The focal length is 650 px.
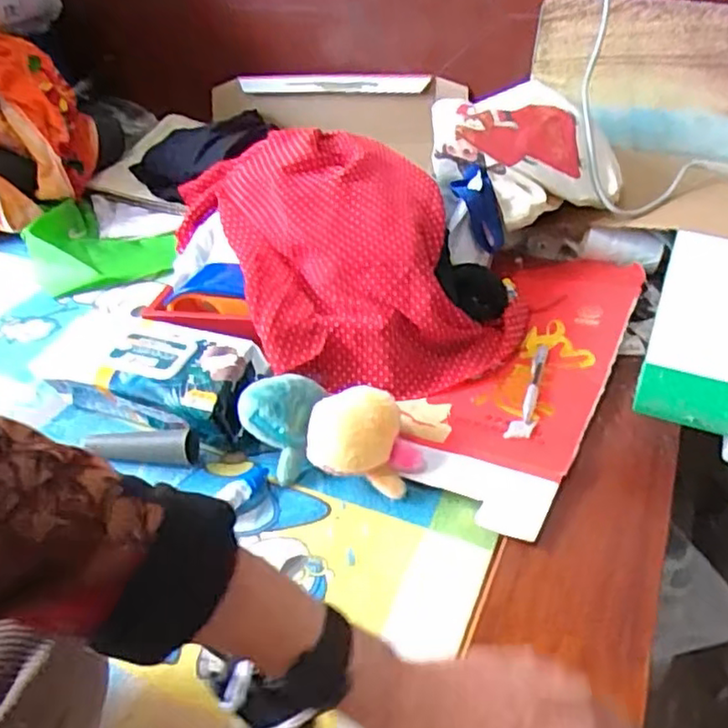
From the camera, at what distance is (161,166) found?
3.682ft

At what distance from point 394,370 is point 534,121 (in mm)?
375

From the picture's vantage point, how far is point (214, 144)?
1.057 metres

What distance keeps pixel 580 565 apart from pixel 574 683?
128 mm

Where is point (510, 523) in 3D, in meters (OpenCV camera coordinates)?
(0.125, 0.136, 0.560)

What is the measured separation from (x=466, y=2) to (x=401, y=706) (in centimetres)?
117.6

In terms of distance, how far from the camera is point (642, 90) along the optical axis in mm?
930

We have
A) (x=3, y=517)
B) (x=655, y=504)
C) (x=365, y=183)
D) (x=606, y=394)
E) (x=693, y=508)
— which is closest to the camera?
(x=3, y=517)

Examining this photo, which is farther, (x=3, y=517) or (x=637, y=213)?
(x=637, y=213)

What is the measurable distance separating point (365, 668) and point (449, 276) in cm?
47.5

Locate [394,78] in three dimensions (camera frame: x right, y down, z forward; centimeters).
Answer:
(5.1, -48.7, 109.0)

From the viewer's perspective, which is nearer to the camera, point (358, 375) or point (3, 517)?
point (3, 517)

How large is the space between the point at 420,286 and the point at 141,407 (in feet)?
1.047

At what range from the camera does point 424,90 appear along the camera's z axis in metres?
1.101

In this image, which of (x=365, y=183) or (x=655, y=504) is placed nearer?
(x=655, y=504)

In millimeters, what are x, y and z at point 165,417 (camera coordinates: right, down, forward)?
(-205, 55, 677)

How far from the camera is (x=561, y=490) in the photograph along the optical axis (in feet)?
1.906

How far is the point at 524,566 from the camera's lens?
0.537 metres

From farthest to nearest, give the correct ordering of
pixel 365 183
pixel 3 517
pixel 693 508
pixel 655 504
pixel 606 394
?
pixel 693 508
pixel 365 183
pixel 606 394
pixel 655 504
pixel 3 517

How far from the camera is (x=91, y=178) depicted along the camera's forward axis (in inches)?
43.79

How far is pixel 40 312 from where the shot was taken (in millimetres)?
870

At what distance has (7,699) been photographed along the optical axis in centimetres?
36.3

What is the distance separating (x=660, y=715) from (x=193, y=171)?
1.183 metres
